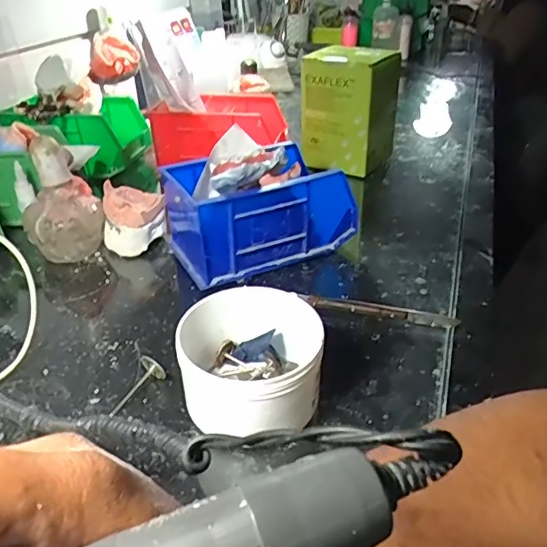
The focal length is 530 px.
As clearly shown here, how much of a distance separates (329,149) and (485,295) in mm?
327

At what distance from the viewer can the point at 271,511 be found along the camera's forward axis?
0.127 metres

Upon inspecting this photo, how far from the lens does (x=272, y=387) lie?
0.308 m

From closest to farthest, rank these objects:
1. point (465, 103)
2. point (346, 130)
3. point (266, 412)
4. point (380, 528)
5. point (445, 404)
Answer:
point (380, 528), point (266, 412), point (445, 404), point (346, 130), point (465, 103)

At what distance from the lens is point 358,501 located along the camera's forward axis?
0.131 m

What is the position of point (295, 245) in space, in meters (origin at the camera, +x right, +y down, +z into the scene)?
(0.022, -0.027, 0.522)

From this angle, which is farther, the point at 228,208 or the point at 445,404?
the point at 228,208

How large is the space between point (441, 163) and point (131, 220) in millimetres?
452

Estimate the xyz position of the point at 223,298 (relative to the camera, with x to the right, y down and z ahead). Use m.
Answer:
(-0.035, 0.018, 0.376)

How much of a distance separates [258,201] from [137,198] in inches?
6.18

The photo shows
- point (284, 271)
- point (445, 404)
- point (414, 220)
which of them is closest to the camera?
point (445, 404)

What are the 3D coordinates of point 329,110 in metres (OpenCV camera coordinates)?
(0.073, -0.213, 0.692)

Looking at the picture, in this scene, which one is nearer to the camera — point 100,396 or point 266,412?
point 266,412

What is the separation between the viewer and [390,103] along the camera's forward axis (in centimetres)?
74.9

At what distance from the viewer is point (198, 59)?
105.0 cm

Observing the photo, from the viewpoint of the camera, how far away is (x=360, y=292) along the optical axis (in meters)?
0.482

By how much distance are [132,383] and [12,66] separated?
1.897ft

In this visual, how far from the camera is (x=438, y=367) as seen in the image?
0.394m

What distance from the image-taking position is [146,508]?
146mm

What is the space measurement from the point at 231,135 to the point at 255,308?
8.95 inches

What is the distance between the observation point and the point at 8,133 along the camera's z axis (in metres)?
0.600

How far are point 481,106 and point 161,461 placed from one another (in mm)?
960

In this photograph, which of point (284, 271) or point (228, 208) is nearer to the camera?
point (228, 208)
